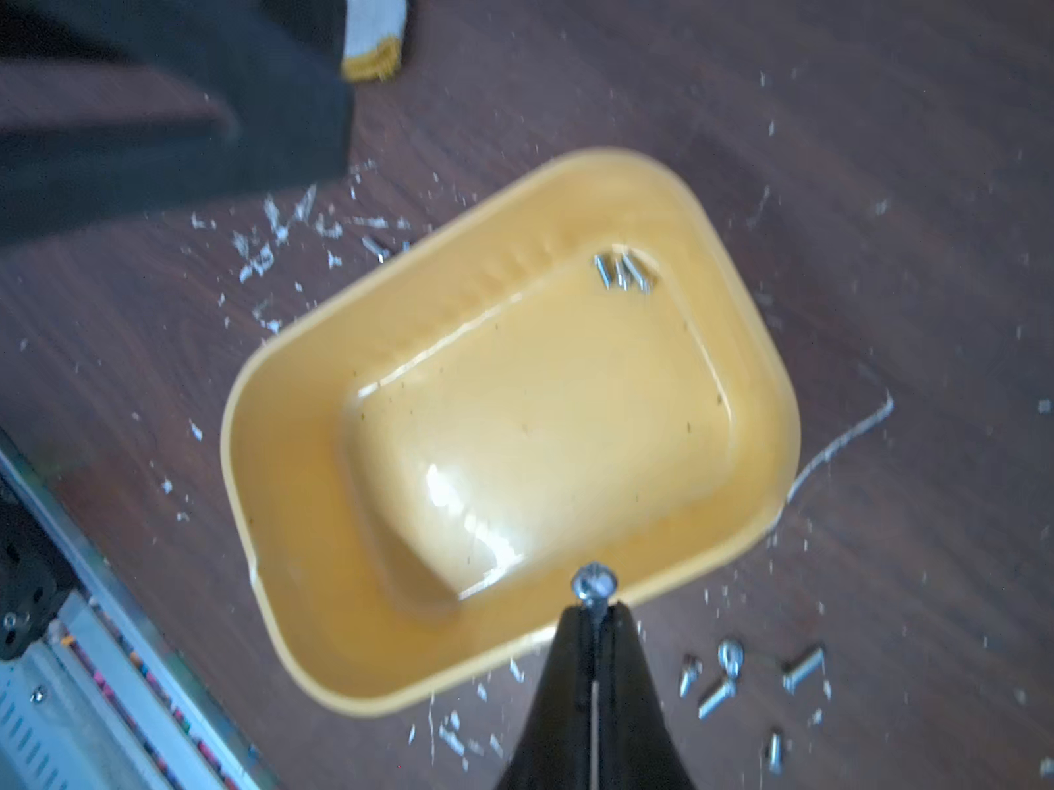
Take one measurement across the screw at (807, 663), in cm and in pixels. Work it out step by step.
Physical size ≈ 2.5 cm
Opposite edges: (783, 686), (823, 650)
Size in the image = √((823 - 783)² + (686 - 650)²) = 54 px
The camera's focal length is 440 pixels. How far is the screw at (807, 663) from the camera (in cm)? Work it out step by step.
Distance = focal length × physical size / size in the image = 440 × 2.5 / 54 = 20.4 cm
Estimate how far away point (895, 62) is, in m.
0.224
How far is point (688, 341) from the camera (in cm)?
23.4
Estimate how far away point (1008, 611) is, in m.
0.201
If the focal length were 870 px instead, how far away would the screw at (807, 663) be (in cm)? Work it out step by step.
Distance = focal length × physical size / size in the image = 870 × 2.5 / 54 = 40.3 cm
